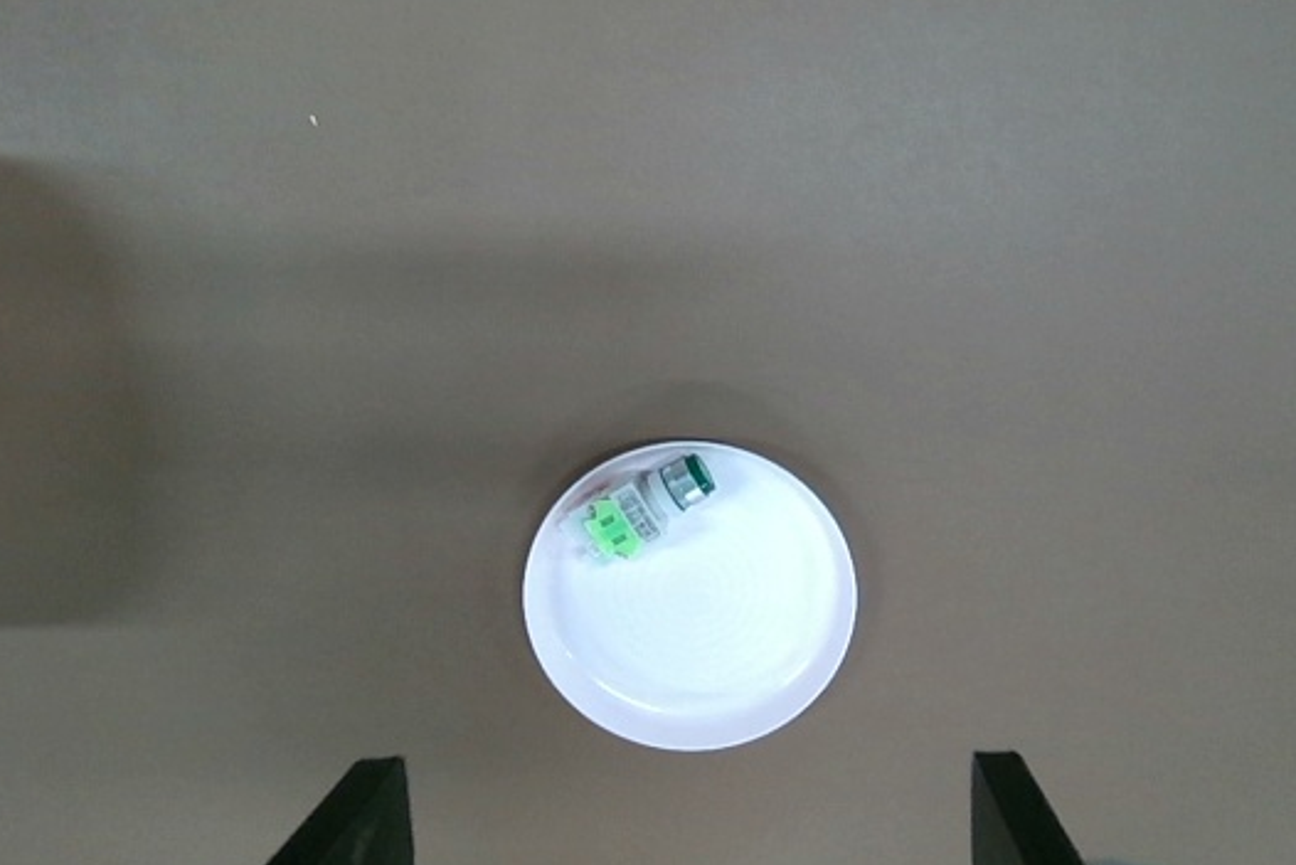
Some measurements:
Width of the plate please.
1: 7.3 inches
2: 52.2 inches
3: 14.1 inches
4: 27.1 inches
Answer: 1
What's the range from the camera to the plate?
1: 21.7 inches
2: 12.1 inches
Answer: 1
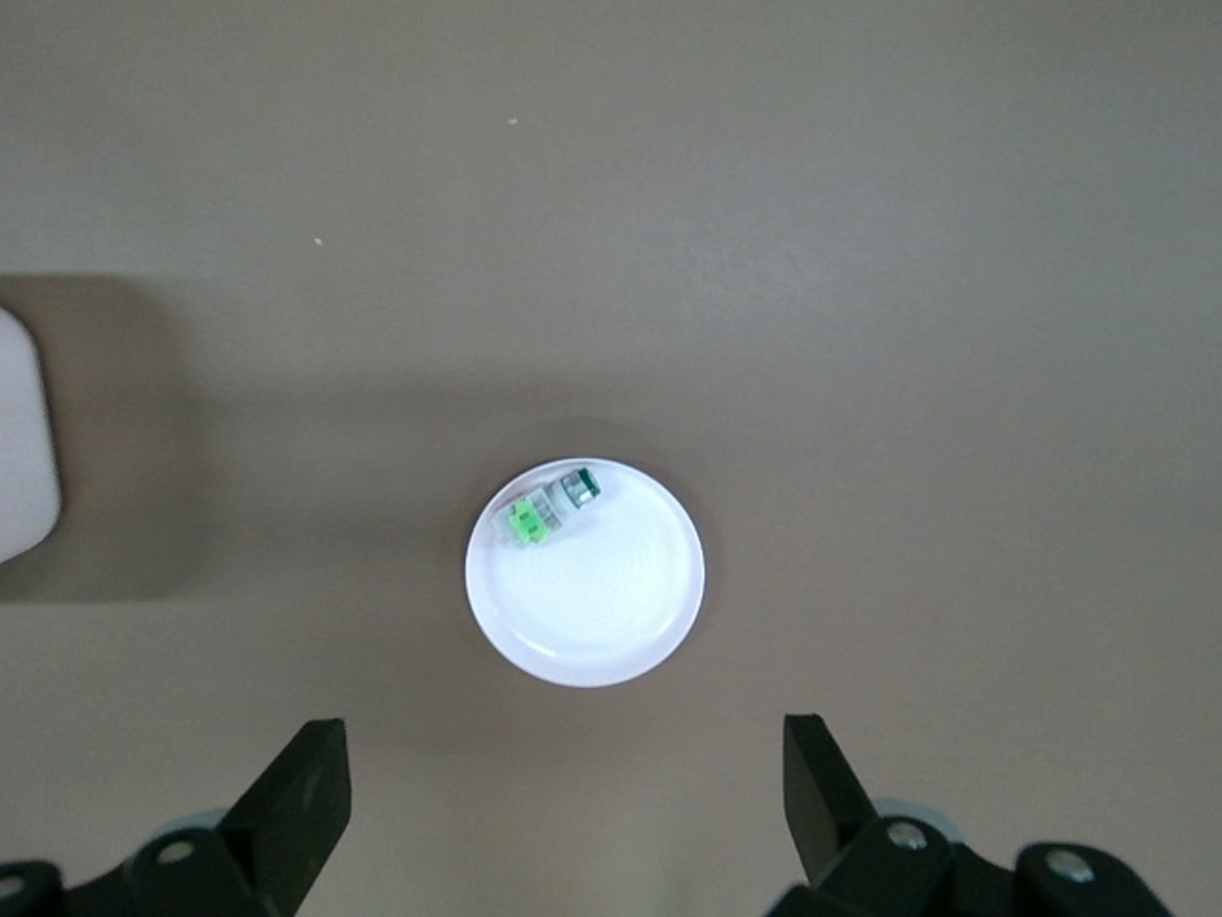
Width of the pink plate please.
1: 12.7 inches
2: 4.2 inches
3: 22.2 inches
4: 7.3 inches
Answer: 4
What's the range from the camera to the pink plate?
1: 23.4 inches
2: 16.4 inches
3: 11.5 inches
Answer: 1
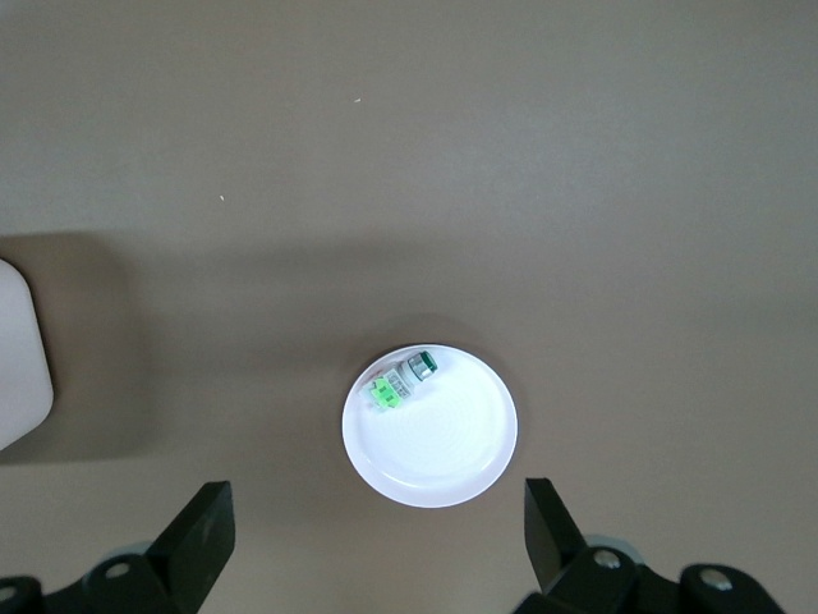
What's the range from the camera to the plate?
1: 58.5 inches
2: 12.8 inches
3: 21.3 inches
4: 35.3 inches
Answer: 3
